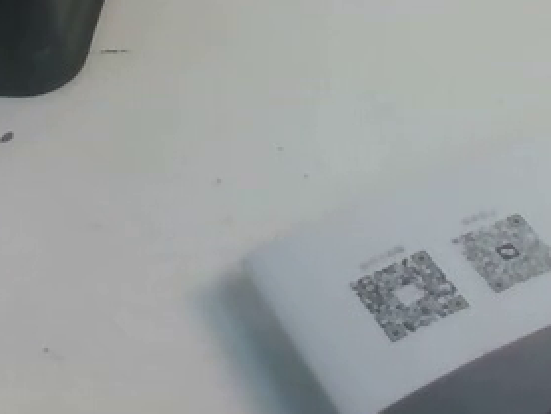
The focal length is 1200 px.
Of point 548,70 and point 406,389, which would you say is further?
point 548,70

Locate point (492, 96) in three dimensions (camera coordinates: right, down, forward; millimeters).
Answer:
(62, -32, 342)

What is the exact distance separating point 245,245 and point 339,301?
0.037 meters

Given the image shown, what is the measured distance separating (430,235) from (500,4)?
0.114 metres

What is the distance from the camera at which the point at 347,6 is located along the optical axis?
1.239 feet

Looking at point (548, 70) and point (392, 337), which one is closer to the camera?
point (392, 337)

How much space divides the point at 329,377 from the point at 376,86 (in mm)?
114

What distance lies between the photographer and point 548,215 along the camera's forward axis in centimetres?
29.8

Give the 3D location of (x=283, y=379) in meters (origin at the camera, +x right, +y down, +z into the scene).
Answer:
(0.002, 0.039, 0.273)

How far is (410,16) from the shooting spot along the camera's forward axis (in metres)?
0.373

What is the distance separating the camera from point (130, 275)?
298mm

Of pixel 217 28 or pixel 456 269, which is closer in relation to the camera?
pixel 456 269

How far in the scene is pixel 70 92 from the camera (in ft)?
1.155

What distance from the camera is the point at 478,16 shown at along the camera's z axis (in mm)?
371

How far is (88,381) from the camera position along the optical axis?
0.903 feet

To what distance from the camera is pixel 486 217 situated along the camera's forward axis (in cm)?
29.8

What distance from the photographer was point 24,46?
34.4 cm

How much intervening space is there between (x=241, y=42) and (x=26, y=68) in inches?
2.54

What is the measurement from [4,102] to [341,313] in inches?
5.18

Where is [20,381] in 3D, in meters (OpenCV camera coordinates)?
(-0.057, 0.039, 0.277)

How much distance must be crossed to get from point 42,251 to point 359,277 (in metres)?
0.081
